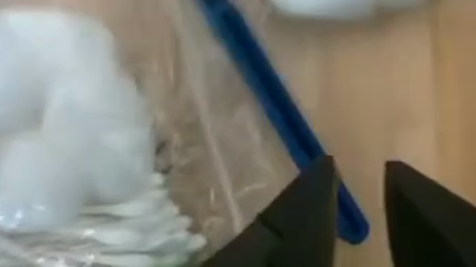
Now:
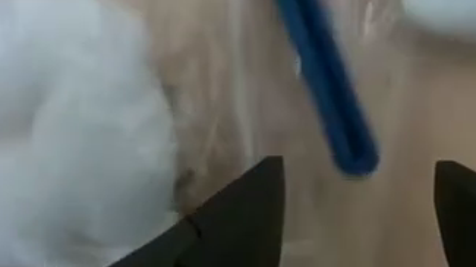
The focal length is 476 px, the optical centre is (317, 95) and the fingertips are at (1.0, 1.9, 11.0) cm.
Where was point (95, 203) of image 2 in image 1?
[102, 174]
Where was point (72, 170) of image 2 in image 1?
[79, 150]
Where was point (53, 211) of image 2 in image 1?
[70, 183]
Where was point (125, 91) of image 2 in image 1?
[107, 84]
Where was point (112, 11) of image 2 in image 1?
[85, 25]
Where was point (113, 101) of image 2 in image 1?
[99, 93]
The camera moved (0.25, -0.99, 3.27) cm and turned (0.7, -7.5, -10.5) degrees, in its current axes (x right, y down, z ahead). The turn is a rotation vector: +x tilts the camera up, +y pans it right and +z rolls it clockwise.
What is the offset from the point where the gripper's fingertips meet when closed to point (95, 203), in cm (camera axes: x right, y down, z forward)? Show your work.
In image 1: (102, 174)
Lens distortion: small
Without the rotation = (102, 174) rotated by (-0.7, 7.5, 10.5) degrees = (162, 143)
Shift in x = 162 - 95 = 67 px
Pixels from centre = 162 - 317 = -155 px
Depth = (focal length * move right - pixels from centre * move ahead) / shift = (476 * 0.25 - (-155) * 3.27) / 67 = (119 - (-506.85)) / 67 = 625.85 / 67 = 9.3 cm
Right of the camera = (x - centre x) * depth / focal length = (95 - 317) * 9.3 / 476 = -4.3 cm
Down from the camera = (y - centre y) * depth / focal length = (203 - 95) * 9.3 / 476 = 2.1 cm
Offset = (right, down, depth) - fingertips = (-4.3, 2.1, 9.3) - (1.0, 1.9, 11.0) = (-5.3, 0.2, -1.7) cm
Between the fingers? no
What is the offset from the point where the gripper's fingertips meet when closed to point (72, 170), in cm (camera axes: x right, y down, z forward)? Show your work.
In image 1: (79, 150)
Lens distortion: small
Without the rotation = (79, 150) rotated by (-0.7, 7.5, 10.5) degrees = (146, 116)
Shift in x = 146 - 72 = 74 px
Pixels from centre = 146 - 317 = -171 px
Depth = (focal length * move right - pixels from centre * move ahead) / shift = (476 * 0.25 - (-171) * 3.27) / 74 = (119 - (-559.17)) / 74 = 678.17 / 74 = 9.2 cm
Right of the camera = (x - centre x) * depth / focal length = (72 - 317) * 9.2 / 476 = -4.7 cm
Down from the camera = (y - centre y) * depth / focal length = (170 - 95) * 9.2 / 476 = 1.4 cm
Offset = (right, down, depth) - fingertips = (-4.7, 1.4, 9.2) - (1.0, 1.9, 11.0) = (-5.7, -0.5, -1.8) cm
Between the fingers? no
